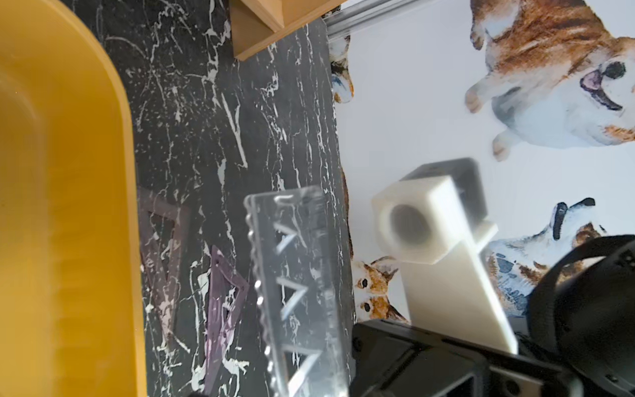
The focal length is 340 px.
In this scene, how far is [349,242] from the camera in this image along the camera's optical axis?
71.5 centimetres

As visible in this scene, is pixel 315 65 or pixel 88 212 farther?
pixel 315 65

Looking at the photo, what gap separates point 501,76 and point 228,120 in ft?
1.689

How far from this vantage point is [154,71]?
0.929 feet

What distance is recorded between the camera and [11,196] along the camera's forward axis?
17.1cm

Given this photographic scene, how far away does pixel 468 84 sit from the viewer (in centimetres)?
66.1

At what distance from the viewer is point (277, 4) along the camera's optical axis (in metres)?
0.346

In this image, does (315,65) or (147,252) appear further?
(315,65)

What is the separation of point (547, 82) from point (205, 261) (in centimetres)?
62.0

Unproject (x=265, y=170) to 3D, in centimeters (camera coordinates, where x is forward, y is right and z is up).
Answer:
(42.3, -6.8, 3.2)

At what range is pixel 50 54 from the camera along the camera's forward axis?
0.166m

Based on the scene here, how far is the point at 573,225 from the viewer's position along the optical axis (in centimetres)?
58.1

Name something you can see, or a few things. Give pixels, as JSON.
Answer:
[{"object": "clear wavy-edged ruler", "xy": [300, 301]}]

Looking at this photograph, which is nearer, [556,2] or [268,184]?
[268,184]

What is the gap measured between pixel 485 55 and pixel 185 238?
618mm

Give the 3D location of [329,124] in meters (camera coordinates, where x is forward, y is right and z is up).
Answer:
(0.664, 0.020, 0.131)

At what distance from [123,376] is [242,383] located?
19.1cm

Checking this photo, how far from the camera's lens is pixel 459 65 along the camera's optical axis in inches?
26.32
